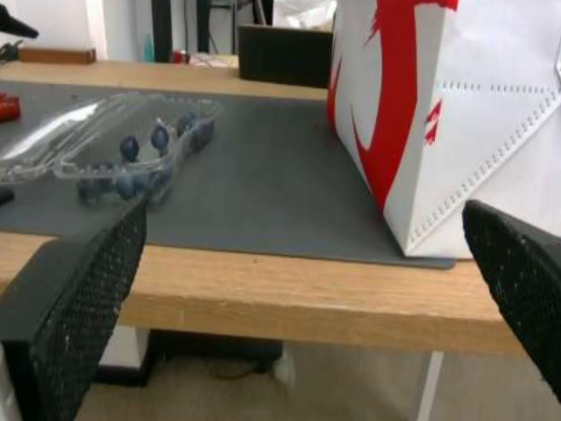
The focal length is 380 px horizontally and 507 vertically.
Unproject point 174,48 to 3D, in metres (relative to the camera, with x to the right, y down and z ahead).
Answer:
(-0.320, -0.365, 1.127)

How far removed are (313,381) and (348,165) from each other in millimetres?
935

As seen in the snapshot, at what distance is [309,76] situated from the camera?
2.352 feet

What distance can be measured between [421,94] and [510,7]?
6.3cm

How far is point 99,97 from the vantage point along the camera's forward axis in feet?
1.924

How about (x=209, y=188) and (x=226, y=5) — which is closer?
(x=209, y=188)

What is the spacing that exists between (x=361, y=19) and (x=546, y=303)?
0.922ft

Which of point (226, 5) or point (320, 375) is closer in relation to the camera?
point (320, 375)

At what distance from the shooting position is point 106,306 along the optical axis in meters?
0.091

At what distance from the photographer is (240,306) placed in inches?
9.58

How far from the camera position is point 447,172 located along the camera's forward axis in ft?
0.851

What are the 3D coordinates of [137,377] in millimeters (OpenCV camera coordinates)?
(-439, 384, 1169)

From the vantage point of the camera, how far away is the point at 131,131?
1.528 feet

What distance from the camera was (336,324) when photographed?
0.799ft

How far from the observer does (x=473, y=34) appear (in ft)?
0.767

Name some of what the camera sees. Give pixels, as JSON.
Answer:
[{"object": "lid", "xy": [51, 135]}]

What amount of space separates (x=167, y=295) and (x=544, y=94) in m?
0.267

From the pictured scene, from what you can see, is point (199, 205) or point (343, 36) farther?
point (343, 36)
